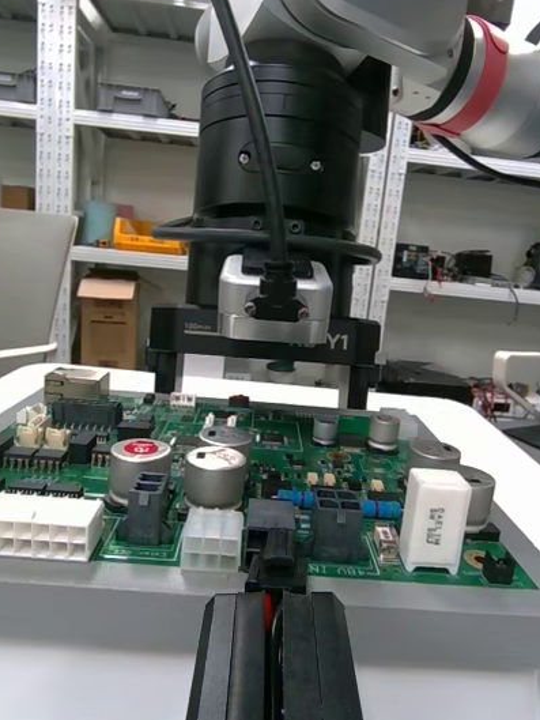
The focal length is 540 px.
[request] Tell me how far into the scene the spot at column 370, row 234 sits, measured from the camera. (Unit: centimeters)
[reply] I'd estimate 254 centimeters.
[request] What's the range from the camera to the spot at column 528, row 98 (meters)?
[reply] That's 0.33 meters.
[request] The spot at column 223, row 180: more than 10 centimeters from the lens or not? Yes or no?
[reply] yes
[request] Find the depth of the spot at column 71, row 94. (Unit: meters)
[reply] 2.27 meters or so.
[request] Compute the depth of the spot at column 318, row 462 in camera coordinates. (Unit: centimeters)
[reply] The camera is 21 centimeters from the spot at column 318, row 462.
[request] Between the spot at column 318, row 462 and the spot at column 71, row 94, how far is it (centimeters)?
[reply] Roughly 251 centimeters.
